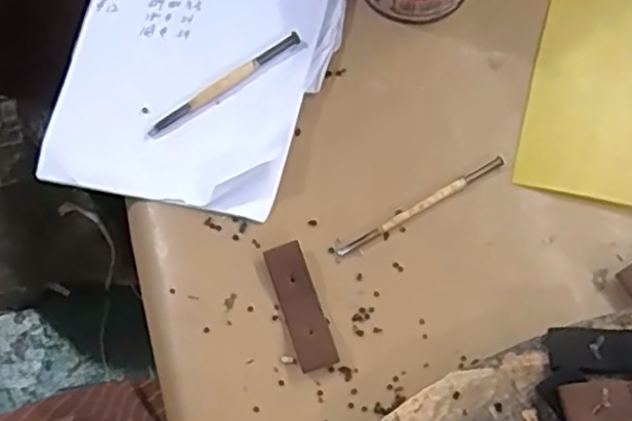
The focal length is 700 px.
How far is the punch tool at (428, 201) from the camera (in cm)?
35.2
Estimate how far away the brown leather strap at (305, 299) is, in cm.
33.4
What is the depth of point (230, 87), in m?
0.370
